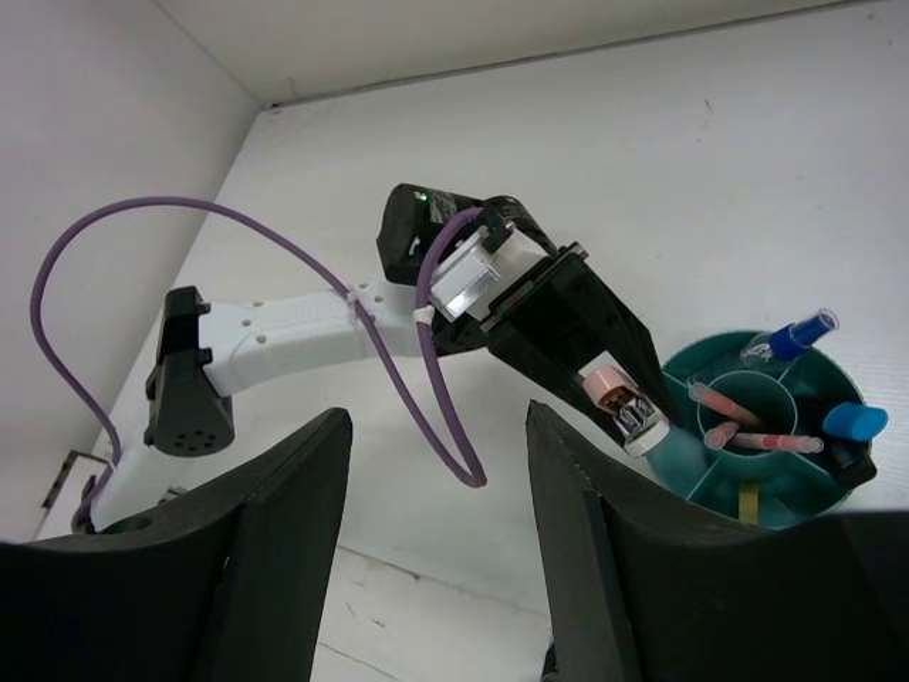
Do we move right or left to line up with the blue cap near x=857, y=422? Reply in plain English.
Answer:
Should be right.
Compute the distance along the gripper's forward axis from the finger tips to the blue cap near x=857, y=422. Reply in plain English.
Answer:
0.104 m in the pointing direction.
